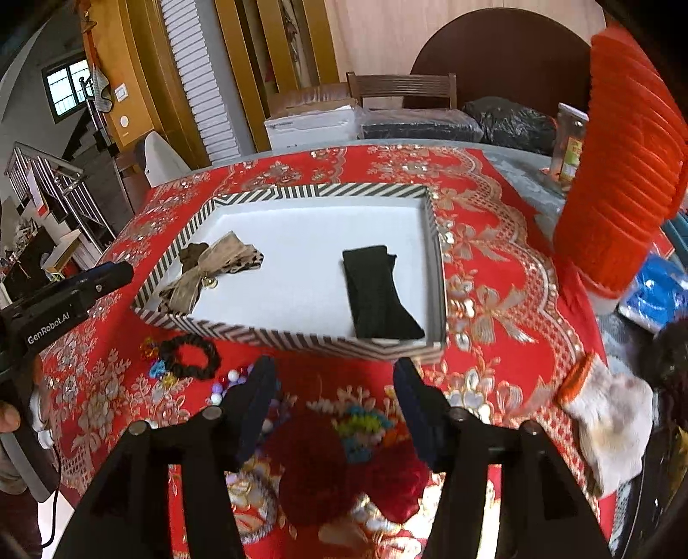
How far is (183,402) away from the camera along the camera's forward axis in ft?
0.658

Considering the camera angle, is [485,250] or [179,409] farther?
[485,250]

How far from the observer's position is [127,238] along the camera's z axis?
1.500 feet

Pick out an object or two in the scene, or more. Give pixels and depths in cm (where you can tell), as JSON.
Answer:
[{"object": "orange cuff", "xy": [575, 380]}, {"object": "black scrunchie", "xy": [188, 356], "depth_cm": 23.2}, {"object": "red scrunchie", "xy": [322, 465], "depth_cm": 13.9}, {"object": "bell", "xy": [210, 281], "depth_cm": 28.4}, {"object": "tall orange ribbed jug", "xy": [623, 172]}, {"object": "black headband", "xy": [375, 292], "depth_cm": 20.5}]

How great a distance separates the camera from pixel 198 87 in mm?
788

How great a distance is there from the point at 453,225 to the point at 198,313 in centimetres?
32.3

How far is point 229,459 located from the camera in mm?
60

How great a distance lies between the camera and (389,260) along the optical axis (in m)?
0.233

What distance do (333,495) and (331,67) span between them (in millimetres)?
1150

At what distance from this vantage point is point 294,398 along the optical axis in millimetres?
195

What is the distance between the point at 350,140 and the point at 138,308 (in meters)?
0.635

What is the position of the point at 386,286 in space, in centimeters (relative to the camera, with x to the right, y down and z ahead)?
(4.3, -0.6, 20.4)

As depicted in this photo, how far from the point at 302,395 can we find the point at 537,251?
30.6 centimetres

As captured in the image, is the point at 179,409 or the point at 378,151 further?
the point at 378,151

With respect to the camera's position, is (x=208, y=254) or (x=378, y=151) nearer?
(x=208, y=254)

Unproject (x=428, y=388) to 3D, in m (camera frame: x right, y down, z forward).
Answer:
(0.036, 0.036, 0.090)

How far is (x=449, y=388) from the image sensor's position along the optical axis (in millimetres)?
179

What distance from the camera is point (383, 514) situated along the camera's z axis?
11.2cm
